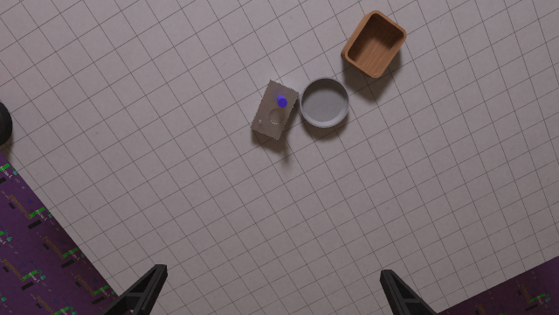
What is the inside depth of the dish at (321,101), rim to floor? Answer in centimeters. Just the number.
1.3
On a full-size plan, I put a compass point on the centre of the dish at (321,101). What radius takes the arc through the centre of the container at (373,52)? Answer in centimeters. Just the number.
11.3
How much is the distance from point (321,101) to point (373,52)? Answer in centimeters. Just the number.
11.1
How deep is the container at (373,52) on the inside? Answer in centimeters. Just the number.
2.5
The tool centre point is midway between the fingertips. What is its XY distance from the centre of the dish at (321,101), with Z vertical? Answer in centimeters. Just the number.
10.0
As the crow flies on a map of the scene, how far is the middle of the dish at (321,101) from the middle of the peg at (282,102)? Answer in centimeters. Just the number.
7.1
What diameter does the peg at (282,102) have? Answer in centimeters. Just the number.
1.3
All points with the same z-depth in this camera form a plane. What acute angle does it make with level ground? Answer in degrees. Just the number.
15
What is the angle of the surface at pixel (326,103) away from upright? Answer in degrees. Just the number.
90
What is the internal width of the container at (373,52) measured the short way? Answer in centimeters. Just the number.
6.0
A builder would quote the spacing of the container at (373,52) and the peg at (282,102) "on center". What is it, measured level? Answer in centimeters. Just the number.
16.4
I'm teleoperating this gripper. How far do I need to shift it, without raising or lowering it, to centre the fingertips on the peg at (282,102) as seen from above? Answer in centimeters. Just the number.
5.1
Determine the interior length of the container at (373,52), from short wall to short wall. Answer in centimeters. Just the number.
7.4
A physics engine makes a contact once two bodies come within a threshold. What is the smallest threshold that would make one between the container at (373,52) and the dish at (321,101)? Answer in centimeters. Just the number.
3.1
